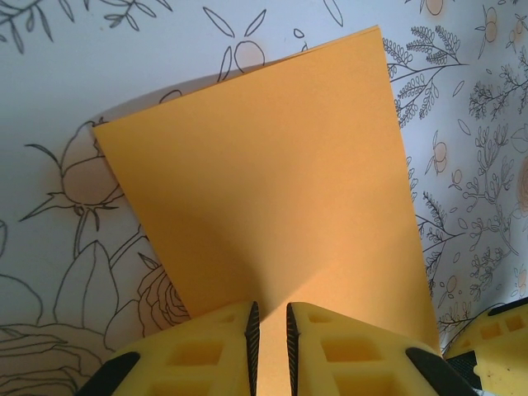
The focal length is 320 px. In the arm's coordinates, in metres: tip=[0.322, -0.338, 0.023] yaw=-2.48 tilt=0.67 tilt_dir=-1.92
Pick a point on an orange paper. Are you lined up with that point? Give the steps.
Orange paper: at (265, 183)
Spot straight below the gripper: (262, 308)
Offset right in the image: about 0.000 m
Offset up in the image: about 0.038 m
Image right, in the arm's axes = (cos(yaw), sin(yaw)) = (cos(-2.48), sin(-2.48)) = (-0.789, -0.614)
Image up, in the arm's axes = (-sin(yaw), cos(yaw)) = (0.614, -0.789)
Move = offset right * image right + offset up * image up = 0.000 * (-0.789, -0.614) + 0.038 * (0.614, -0.789) = (0.023, -0.030) m
New position = tip + move = (0.322, -0.338) + (0.023, -0.030) = (0.345, -0.368) m
Length of the move = sqrt(0.023^2 + (-0.030)^2) = 0.038 m
Lined up (within 0.02 m)? 0.038 >= 0.02, so no
